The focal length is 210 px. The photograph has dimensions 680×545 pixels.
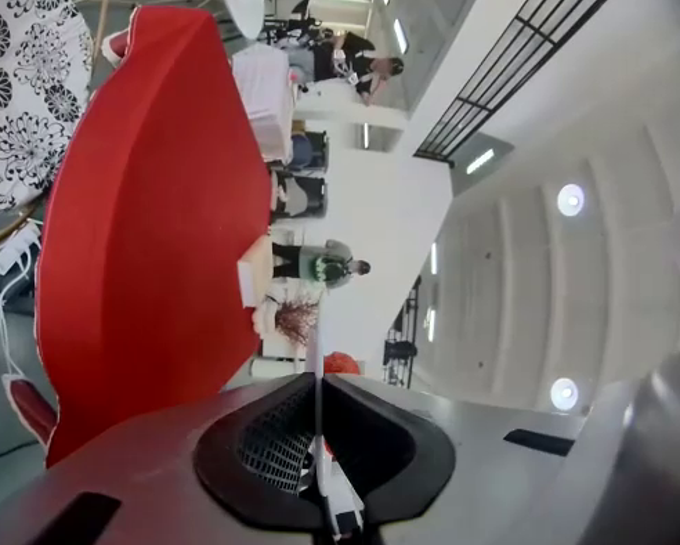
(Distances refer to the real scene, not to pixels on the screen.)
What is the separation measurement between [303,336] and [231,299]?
29.4cm

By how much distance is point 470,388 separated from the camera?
17.418 feet

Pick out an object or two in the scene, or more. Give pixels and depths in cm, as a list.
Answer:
- red table [141, 223]: 17.0 cm

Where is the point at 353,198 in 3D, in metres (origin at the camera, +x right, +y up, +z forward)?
(0.247, 1.305, 3.588)

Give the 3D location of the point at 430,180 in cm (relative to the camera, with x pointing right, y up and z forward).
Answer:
(182.8, 181.2, 386.9)

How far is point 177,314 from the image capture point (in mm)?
252

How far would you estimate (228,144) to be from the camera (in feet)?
1.211

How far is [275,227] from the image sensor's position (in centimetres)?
317.9

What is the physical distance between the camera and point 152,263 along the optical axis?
7.70 inches

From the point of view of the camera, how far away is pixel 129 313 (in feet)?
0.514

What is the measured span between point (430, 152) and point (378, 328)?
3644 millimetres

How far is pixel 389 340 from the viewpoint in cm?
550.7

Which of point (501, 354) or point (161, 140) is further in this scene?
point (501, 354)

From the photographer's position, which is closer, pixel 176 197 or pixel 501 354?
pixel 176 197

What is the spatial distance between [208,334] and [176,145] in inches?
13.06

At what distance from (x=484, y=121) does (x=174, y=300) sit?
4.448 metres

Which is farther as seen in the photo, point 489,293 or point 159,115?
point 489,293

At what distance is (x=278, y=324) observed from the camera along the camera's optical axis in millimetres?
681
